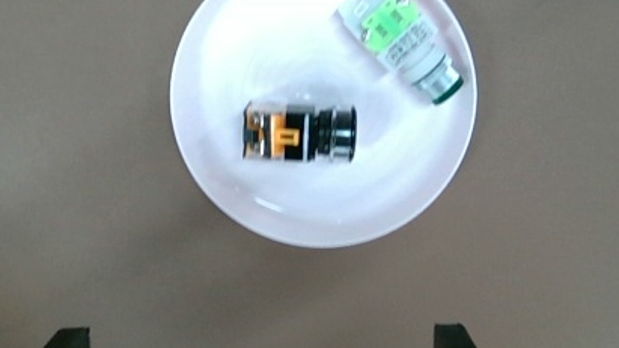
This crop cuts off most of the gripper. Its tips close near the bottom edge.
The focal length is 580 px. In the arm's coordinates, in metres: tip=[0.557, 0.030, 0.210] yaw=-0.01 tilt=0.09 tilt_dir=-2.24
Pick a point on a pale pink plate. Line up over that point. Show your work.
Pale pink plate: at (267, 32)
Where the gripper would land: (295, 168)
Error right in the picture ≈ -0.018 m
Error up in the picture ≈ 0.077 m
Picture right, in the arm's axes = (cos(yaw), sin(yaw)) = (cos(-0.01), sin(-0.01)) = (1.000, -0.010)
Picture up, in the arm's axes = (-sin(yaw), cos(yaw)) = (0.010, 1.000)
Move = error right × picture right + error up × picture up = -0.018 × (1.000, -0.010) + 0.077 × (0.010, 1.000) = (-0.017, 0.077) m
Target = tip + move = (0.557, 0.030) + (-0.017, 0.077) = (0.540, 0.107) m
Length of the move = √((-0.017)² + 0.077²) = 0.079 m
Lined up before the move (within 0.02 m)? 0.079 ≥ 0.02, so no
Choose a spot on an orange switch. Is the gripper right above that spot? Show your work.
Orange switch: at (292, 136)
Where the gripper would land: (295, 168)
Error right in the picture ≈ -0.001 m
Error up in the picture ≈ 0.019 m
Picture right, in the arm's axes = (cos(yaw), sin(yaw)) = (cos(-0.01), sin(-0.01)) = (1.000, -0.010)
Picture up, in the arm's axes = (-sin(yaw), cos(yaw)) = (0.010, 1.000)
Move = error right × picture right + error up × picture up = -0.001 × (1.000, -0.010) + 0.019 × (0.010, 1.000) = (-0.001, 0.019) m
Target = tip + move = (0.557, 0.030) + (-0.001, 0.019) = (0.556, 0.049) m
Length of the move = √((-0.001)² + 0.019²) = 0.019 m
Lined up (within 0.02 m)? 0.019 < 0.02, so yes
